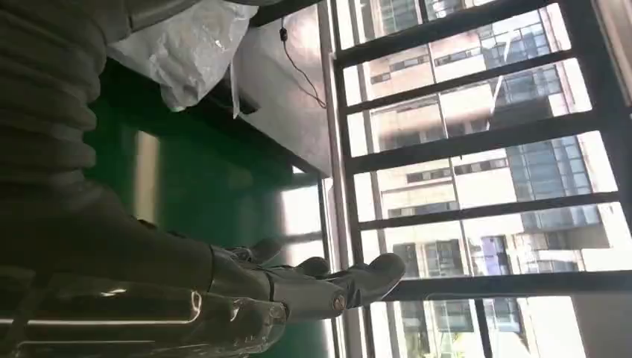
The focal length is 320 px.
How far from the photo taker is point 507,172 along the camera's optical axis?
104.06 inches

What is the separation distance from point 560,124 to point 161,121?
9.601 ft

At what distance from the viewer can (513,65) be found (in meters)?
2.753

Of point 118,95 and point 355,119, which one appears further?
point 355,119

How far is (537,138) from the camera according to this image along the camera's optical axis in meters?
2.520

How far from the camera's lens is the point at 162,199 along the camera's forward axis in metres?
0.383

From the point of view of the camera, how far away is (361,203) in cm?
313.5

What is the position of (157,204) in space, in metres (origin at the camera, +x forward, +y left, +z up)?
(0.376, 0.186, -0.027)

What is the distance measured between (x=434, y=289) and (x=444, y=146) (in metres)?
1.239

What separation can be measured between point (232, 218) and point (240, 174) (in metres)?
0.081

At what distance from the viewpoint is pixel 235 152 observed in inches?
21.39

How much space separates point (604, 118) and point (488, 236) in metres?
1.155

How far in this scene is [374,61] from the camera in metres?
3.430

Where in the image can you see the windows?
(478, 171)

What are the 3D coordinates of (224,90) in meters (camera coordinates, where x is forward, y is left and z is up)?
(0.436, 0.124, 0.123)

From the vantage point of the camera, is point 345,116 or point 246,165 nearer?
point 246,165

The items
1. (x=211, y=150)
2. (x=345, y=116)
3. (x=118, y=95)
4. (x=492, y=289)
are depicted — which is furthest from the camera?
(x=345, y=116)

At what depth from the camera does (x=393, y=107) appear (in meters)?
3.223
